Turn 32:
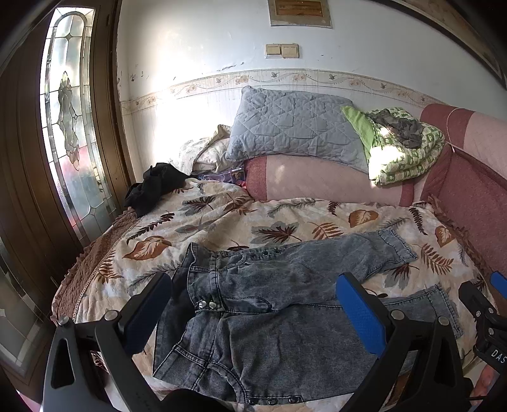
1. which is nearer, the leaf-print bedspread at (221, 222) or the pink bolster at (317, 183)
the leaf-print bedspread
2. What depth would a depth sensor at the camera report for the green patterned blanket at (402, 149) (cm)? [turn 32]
about 55.4 centimeters
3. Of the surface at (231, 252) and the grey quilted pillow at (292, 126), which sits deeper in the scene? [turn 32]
the grey quilted pillow at (292, 126)
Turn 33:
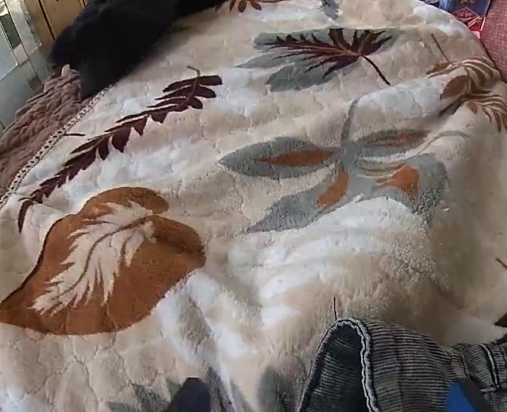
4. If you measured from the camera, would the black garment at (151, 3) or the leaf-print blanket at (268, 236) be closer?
the leaf-print blanket
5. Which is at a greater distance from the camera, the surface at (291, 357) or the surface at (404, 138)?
the surface at (404, 138)
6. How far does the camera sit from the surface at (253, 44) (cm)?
about 36.9 centimeters
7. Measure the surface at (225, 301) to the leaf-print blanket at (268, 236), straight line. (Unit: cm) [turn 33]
about 5.0 centimeters
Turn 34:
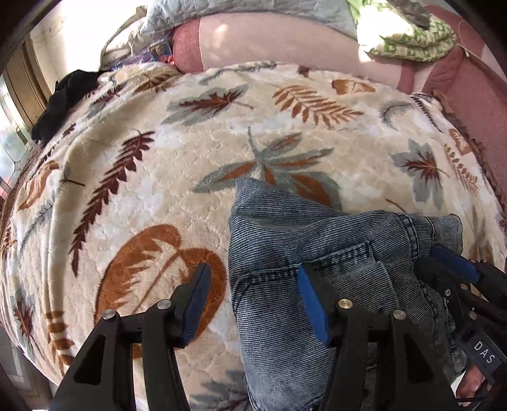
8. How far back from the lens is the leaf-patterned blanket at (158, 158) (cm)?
about 22.2 centimeters
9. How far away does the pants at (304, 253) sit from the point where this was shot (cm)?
about 12.0 centimeters
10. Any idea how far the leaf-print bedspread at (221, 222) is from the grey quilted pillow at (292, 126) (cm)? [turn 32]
about 46.7 centimeters
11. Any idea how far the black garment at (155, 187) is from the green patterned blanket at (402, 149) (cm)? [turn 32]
about 104.3 centimeters
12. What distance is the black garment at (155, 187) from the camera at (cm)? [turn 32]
about 77.7 centimeters
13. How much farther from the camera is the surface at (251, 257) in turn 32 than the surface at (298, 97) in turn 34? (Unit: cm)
19.8 centimeters
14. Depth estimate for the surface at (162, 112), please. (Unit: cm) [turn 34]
about 28.3 centimeters
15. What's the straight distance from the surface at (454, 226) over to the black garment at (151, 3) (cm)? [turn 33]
about 41.1 centimeters
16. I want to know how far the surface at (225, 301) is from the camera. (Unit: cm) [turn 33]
about 17.6 centimeters
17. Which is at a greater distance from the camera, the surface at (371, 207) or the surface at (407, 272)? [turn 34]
the surface at (371, 207)
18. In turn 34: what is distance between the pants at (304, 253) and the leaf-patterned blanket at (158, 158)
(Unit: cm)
about 21.0 centimeters
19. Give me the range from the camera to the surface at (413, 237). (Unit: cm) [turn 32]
about 49.7 centimeters
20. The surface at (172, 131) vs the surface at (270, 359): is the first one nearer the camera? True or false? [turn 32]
false
